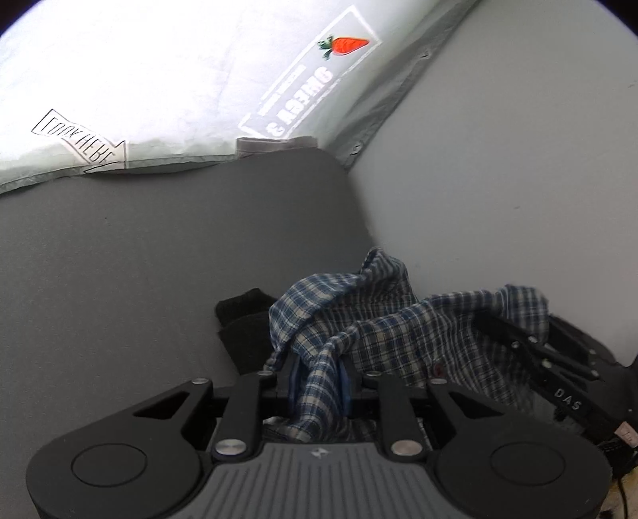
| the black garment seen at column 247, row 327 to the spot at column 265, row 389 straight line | 16 centimetres |
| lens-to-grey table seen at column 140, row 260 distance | 25 centimetres |
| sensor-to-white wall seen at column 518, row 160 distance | 25 centimetres |
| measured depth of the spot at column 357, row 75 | 31 centimetres |
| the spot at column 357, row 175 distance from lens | 42 centimetres |
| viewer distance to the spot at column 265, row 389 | 10 centimetres |
